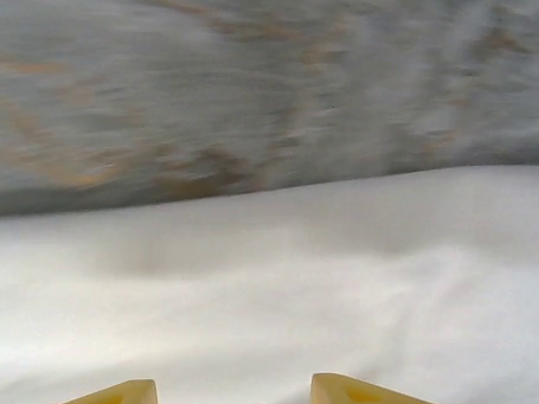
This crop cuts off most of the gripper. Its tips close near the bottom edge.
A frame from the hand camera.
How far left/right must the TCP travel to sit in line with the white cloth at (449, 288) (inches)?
Approximately 2.4 inches right.

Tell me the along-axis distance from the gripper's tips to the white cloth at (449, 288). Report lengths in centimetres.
Roughly 4.0 centimetres ahead of the tips.

